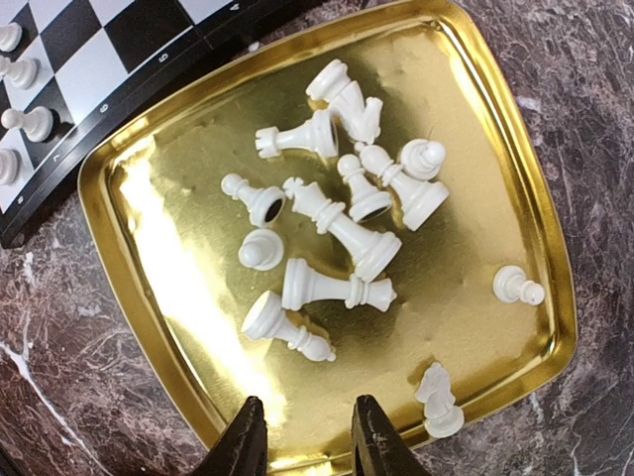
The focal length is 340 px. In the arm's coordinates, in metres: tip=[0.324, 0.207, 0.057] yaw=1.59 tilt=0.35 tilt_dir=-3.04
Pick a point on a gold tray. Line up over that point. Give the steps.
Gold tray: pixel (168, 232)
Spot straight below the gripper: (312, 363)
Offset right in the image: about -0.059 m
Offset up in the image: about 0.051 m
Image right, in the arm's axes = (cos(yaw), sin(yaw)) = (cos(1.59), sin(1.59)) = (-0.019, 1.000)
Image up, in the arm's axes = (-sin(yaw), cos(yaw)) = (-1.000, -0.019)
Move = offset right * image right + offset up * image up = -0.059 * (-0.019, 1.000) + 0.051 * (-1.000, -0.019) = (-0.050, -0.060) m
New position = tip + move = (0.324, 0.207) + (-0.050, -0.060) = (0.274, 0.147) m
Distance to move = sqrt((-0.050)^2 + (-0.060)^2) = 0.078 m
Already lined up (within 0.02 m)? 0.078 >= 0.02, so no
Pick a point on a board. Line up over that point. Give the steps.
Board: pixel (106, 55)
Spot straight below the gripper: (312, 363)
Offset right in the image: about -0.085 m
Offset up in the image: about 0.127 m
Image right, in the arm's axes = (cos(yaw), sin(yaw)) = (cos(1.59), sin(1.59)) = (-0.019, 1.000)
Image up, in the arm's axes = (-sin(yaw), cos(yaw)) = (-1.000, -0.019)
Move = offset right * image right + offset up * image up = -0.085 * (-0.019, 1.000) + 0.127 * (-1.000, -0.019) = (-0.125, -0.087) m
New position = tip + move = (0.324, 0.207) + (-0.125, -0.087) = (0.199, 0.120) m
Distance to move = sqrt((-0.125)^2 + (-0.087)^2) = 0.152 m
Already lined up (within 0.02 m)? 0.152 >= 0.02, so no
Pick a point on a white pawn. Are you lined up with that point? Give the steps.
White pawn: pixel (267, 321)
Spot straight below the gripper: (312, 363)
Offset right in the image: about -0.015 m
Offset up in the image: about 0.021 m
Image right, in the arm's axes = (cos(yaw), sin(yaw)) = (cos(1.59), sin(1.59)) = (-0.019, 1.000)
Image up, in the arm's axes = (-sin(yaw), cos(yaw)) = (-1.000, -0.019)
Move = offset right * image right + offset up * image up = -0.015 * (-0.019, 1.000) + 0.021 * (-1.000, -0.019) = (-0.021, -0.015) m
New position = tip + move = (0.324, 0.207) + (-0.021, -0.015) = (0.303, 0.192) m
Distance to move = sqrt((-0.021)^2 + (-0.015)^2) = 0.026 m
Lined up (within 0.02 m)? 0.026 >= 0.02, so no
